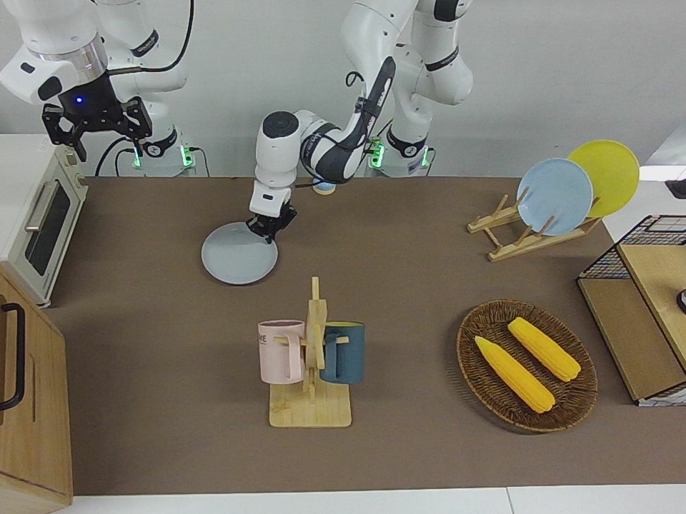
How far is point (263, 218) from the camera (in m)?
1.009
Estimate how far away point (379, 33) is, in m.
0.810
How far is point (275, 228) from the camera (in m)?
1.065
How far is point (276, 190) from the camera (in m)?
0.910
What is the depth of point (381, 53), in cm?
81.7
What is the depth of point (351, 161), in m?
0.868
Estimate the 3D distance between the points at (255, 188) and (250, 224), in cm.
12.3
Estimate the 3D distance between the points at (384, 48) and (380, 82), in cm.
6.1
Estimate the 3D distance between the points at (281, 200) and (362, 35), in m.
0.348
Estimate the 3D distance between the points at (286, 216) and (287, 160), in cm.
22.9
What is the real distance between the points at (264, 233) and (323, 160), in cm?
27.2
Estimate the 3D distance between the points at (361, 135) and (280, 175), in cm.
17.7
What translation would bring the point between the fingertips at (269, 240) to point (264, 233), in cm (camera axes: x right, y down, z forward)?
-1.0, -1.5, -5.0
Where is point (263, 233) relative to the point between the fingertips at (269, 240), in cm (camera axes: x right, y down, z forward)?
-1.1, -1.5, -6.2
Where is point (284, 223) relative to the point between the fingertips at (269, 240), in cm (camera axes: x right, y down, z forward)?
4.0, -4.0, -4.5
